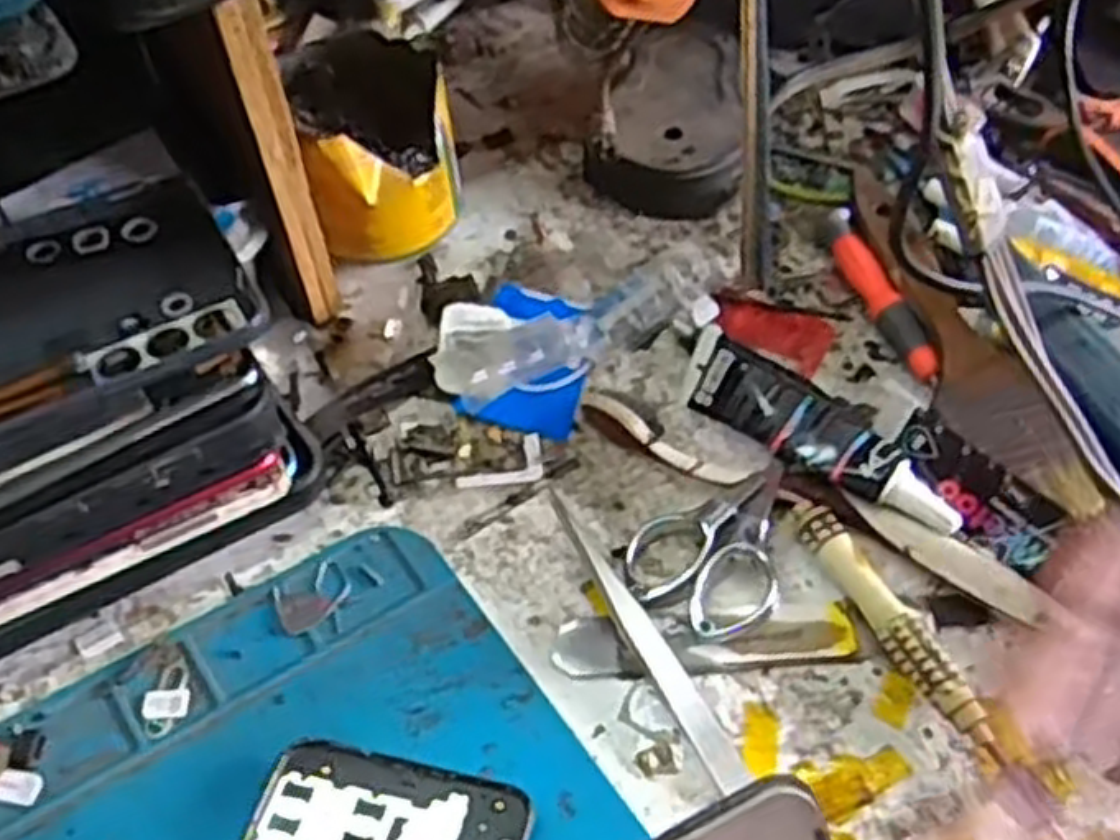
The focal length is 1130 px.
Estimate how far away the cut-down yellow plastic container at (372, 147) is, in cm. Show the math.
Opposite edges: (370, 30), (370, 266)
Real span parallel to the image plane ≈ 8.7 cm
Span in pixels = 266 - 30 = 236 px
Distance from the camera = focal length · real span / span in pixels = 1130 · 8.7 / 236 = 41.7 cm
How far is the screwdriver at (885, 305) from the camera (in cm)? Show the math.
Opposite edges: (834, 233), (938, 380)
Real span parallel to the image plane ≈ 6.7 cm
Span in pixels = √((938 - 834)² + (380 - 233)²) = 180 px
Distance from the camera = focal length · real span / span in pixels = 1130 · 6.7 / 180 = 42.1 cm
